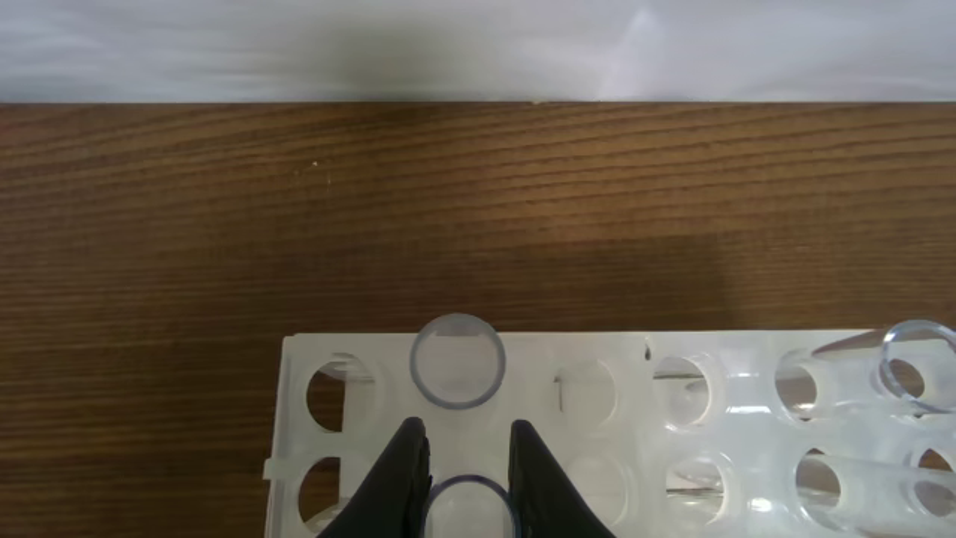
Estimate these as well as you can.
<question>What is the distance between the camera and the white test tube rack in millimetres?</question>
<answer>123</answer>
